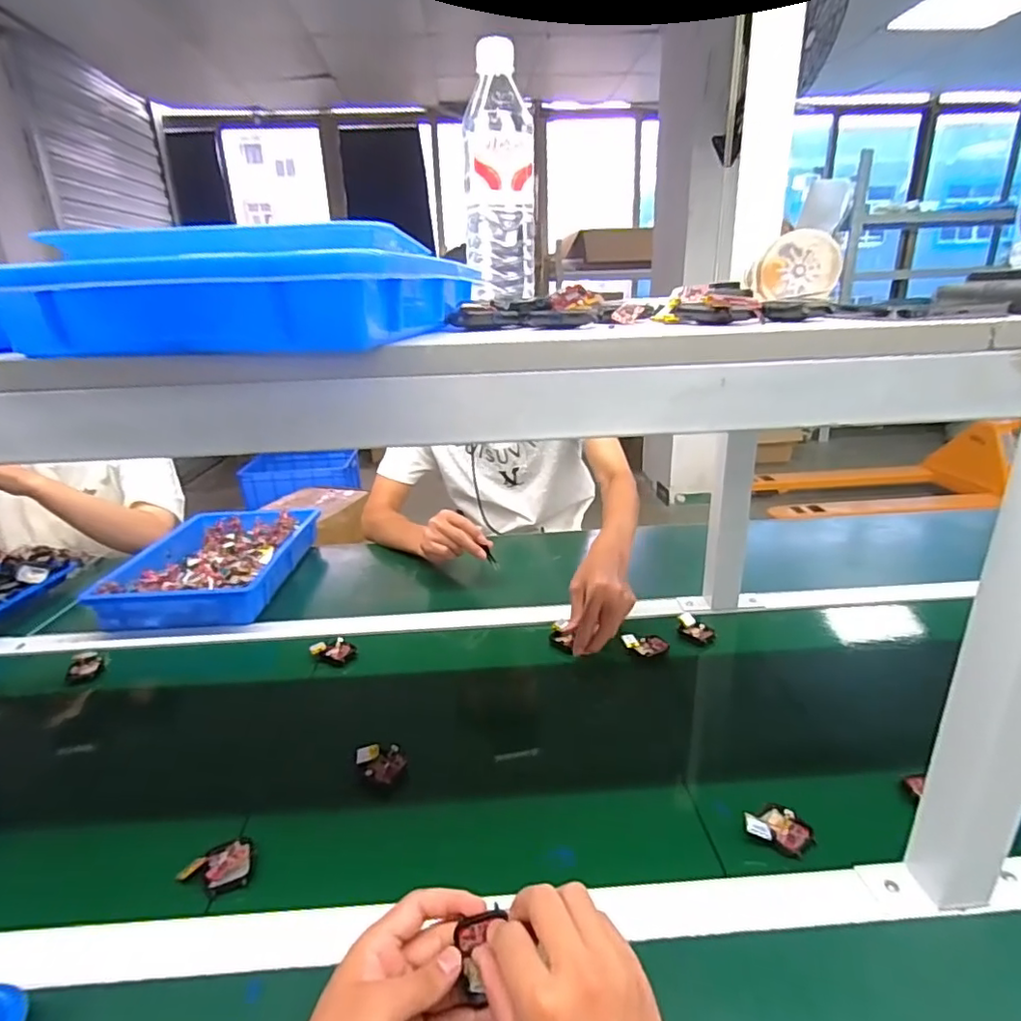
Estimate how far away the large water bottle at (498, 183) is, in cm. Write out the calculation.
Endpoints: (495, 34), (502, 301)
Real size ≈ 23.2 cm
Size in pixels = √((502 − 495)² + (301 − 34)²) = 267 px
Focal length ≈ 580 px
Distance from the camera = focal length × real size ÷ size in pixels = 580 × 23.2 ÷ 267 = 50.4 cm
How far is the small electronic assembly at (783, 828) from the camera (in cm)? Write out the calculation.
Endpoints: (745, 813), (811, 847)
Real size ≈ 6.4 cm
Size in pixels = √((811 − 745)² + (847 − 813)²) = 74 px
Distance from the camera = focal length × real size ÷ size in pixels = 580 × 6.4 ÷ 74 = 50.2 cm
